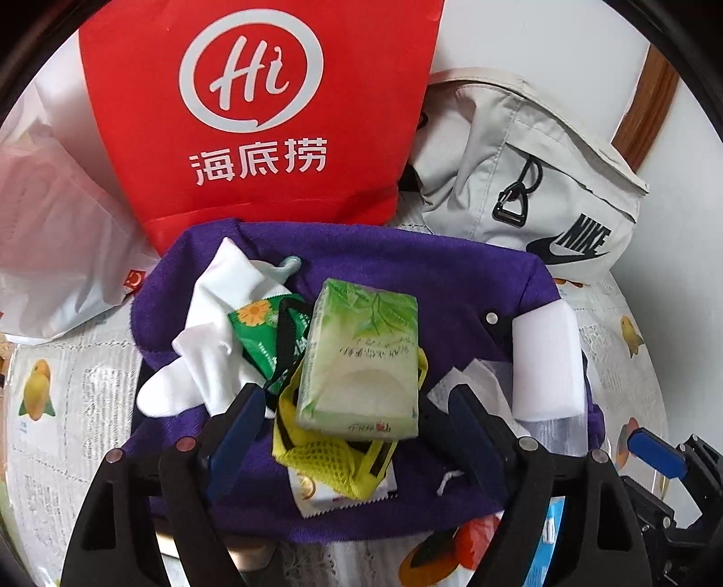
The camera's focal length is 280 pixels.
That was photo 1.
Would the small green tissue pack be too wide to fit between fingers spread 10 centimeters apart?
No.
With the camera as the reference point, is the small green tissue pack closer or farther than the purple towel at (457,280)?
Closer.
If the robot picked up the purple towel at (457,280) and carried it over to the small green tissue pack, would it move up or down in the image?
Down.
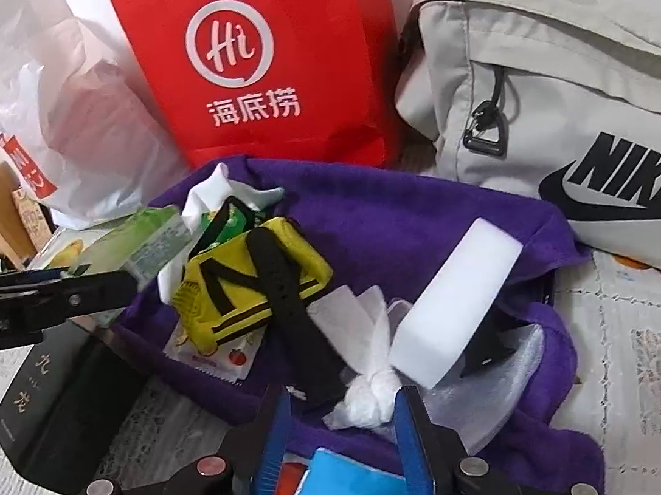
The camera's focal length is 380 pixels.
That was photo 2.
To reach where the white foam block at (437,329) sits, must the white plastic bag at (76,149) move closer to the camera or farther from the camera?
Closer.
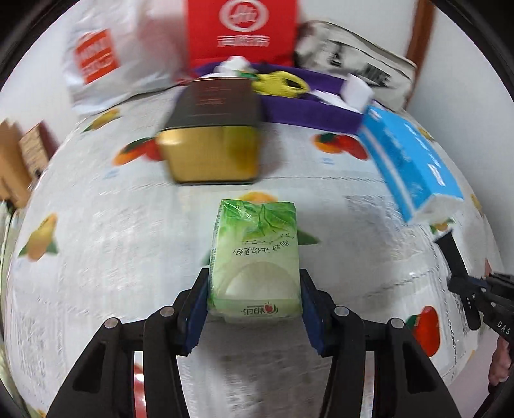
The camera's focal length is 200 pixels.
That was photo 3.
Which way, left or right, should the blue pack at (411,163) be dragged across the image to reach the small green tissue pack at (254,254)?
Left.
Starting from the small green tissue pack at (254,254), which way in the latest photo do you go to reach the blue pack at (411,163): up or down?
Up.
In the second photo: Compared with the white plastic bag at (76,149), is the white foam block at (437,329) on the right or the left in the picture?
Right.
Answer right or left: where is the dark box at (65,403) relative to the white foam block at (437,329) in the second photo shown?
Left.
